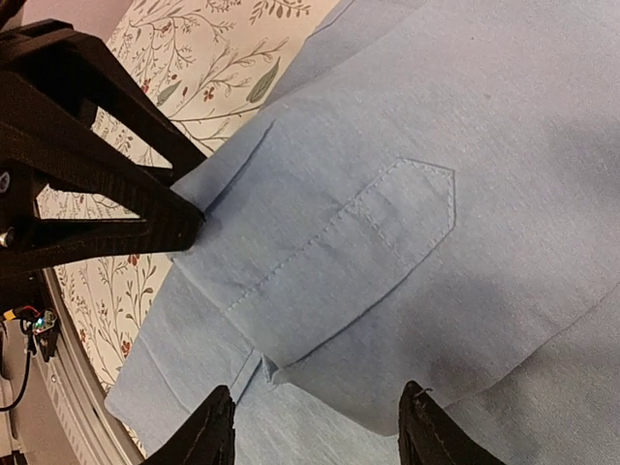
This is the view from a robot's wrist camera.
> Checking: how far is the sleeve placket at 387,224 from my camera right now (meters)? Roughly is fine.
About 0.12 m
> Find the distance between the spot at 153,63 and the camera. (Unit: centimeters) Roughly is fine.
About 27 cm
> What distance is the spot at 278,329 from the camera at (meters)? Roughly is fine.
About 0.13 m
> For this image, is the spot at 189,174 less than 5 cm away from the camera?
No
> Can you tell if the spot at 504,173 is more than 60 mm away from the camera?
Yes
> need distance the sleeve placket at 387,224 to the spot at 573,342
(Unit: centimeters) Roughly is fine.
About 8 cm
